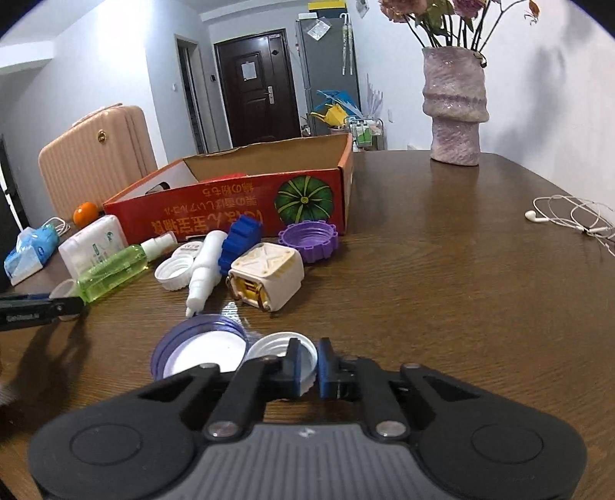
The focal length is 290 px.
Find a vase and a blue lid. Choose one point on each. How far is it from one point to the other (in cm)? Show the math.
Vase: pixel (454, 107), depth: about 40.3 cm
Blue lid: pixel (240, 242), depth: about 21.8 cm
Difference across the image: about 42.0 cm
Depth difference = 40.3 - 21.8 = 18.5 cm
Total distance = sqrt(difference across the image^2 + depth difference^2) = sqrt(42.0^2 + 18.5^2) = 45.9 cm
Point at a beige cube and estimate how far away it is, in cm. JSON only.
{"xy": [268, 277], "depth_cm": 19.4}
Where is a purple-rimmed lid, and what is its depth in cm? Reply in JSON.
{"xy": [200, 352], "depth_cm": 18.1}
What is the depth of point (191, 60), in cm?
293.5
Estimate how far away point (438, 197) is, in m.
0.348
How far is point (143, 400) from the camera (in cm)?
6.5
